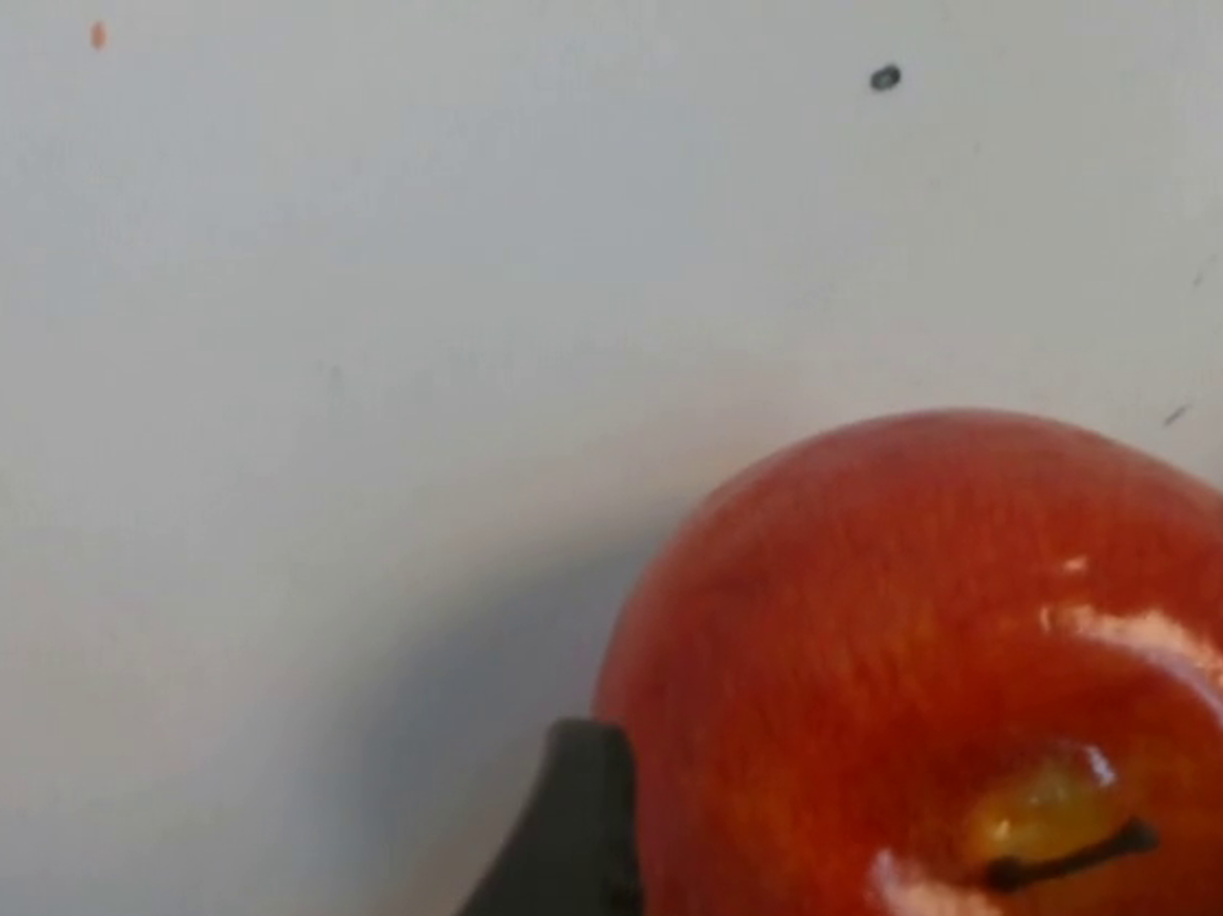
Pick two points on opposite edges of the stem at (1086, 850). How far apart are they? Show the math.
Actual size: about 1.5 cm
Edges: (987, 880), (1155, 830)
Apparent size = sqrt((1155 - 987)^2 + (880 - 830)^2) = 175 px
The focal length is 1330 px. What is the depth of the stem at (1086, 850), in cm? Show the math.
Depth = focal length * actual size / apparent size = 1330 * 1.5 / 175 = 11.4 cm
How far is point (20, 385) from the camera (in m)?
0.21
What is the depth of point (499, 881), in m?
0.08
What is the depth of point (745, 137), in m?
0.19
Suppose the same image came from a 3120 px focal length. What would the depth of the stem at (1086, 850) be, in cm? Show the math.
Depth = focal length * actual size / apparent size = 3120 * 1.5 / 175 = 26.7 cm
